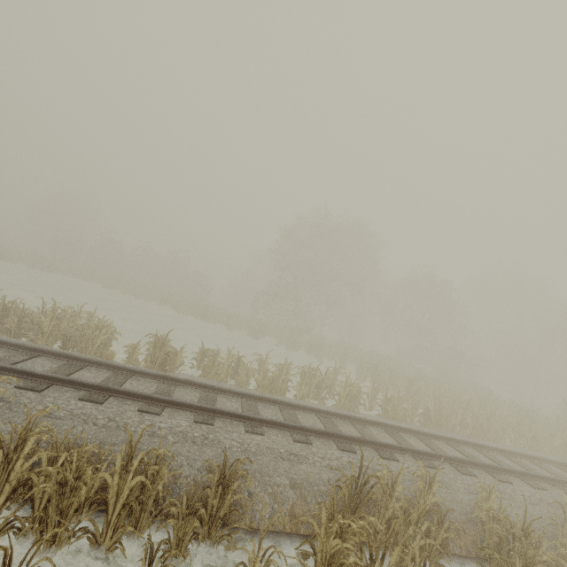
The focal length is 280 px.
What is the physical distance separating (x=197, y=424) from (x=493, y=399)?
806 inches

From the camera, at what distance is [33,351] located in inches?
301

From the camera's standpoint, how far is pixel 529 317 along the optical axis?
34.5 metres

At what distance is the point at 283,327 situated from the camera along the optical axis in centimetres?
2862

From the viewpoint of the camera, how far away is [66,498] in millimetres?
3850

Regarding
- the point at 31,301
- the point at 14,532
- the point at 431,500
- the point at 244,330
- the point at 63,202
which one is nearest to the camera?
the point at 14,532

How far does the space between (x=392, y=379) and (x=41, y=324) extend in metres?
17.8

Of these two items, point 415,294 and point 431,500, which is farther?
point 415,294

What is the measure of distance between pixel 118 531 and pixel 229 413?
332cm

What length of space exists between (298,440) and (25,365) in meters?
6.92

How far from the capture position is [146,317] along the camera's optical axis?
2400 cm

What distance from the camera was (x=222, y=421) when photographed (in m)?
6.93

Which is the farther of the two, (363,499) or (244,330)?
(244,330)

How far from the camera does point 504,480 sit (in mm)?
7988

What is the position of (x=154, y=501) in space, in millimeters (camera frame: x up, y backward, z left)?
(-3316, -4305, 1957)

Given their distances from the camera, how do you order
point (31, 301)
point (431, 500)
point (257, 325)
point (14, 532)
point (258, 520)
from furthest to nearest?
1. point (257, 325)
2. point (31, 301)
3. point (431, 500)
4. point (258, 520)
5. point (14, 532)

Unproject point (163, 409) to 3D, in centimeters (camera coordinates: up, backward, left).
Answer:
(-293, -657, 278)

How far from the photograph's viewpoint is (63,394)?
6.10 metres

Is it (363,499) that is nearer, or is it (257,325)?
(363,499)
